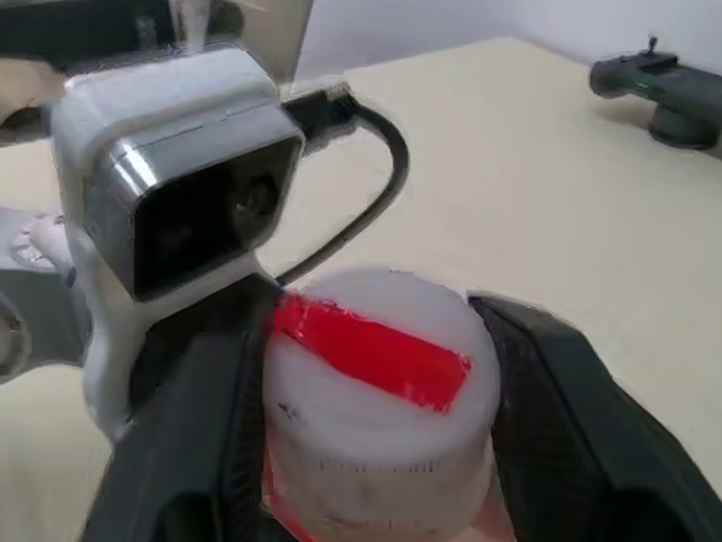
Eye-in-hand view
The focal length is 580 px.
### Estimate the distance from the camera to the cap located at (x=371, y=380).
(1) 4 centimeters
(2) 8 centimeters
2

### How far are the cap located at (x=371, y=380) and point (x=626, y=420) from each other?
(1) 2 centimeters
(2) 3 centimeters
2

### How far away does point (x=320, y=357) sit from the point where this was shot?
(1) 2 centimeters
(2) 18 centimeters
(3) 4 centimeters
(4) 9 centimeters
4

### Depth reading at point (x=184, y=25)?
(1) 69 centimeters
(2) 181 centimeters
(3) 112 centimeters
3

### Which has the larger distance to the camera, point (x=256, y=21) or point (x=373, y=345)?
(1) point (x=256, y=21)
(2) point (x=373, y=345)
1

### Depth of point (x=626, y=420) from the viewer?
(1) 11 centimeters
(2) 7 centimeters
2

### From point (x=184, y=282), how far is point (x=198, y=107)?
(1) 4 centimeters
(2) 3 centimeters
1

